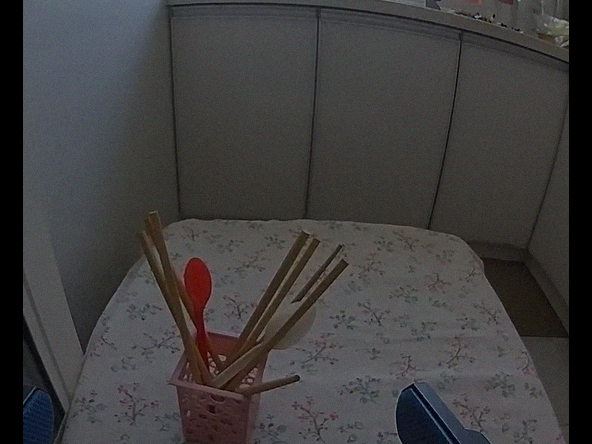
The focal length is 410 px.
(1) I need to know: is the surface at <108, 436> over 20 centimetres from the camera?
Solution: Yes
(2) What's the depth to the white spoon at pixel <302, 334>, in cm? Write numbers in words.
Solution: Thirty-seven centimetres
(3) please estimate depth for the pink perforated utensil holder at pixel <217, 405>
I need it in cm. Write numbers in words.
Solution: Thirty-four centimetres
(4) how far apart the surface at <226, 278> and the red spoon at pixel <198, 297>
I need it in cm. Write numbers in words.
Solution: Twenty-six centimetres
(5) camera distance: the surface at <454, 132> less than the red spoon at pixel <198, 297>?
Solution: No
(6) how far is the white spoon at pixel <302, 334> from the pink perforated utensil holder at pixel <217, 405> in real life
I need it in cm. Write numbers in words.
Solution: Ten centimetres
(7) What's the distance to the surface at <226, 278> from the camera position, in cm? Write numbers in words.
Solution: Sixty-four centimetres
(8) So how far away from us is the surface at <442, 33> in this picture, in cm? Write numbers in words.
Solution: One hundred two centimetres
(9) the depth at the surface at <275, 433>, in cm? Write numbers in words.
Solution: Forty centimetres
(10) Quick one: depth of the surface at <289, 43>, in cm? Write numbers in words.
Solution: One hundred five centimetres
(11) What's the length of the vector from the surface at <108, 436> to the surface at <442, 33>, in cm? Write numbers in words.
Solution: One hundred eighteen centimetres
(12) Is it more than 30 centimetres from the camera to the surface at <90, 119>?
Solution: Yes
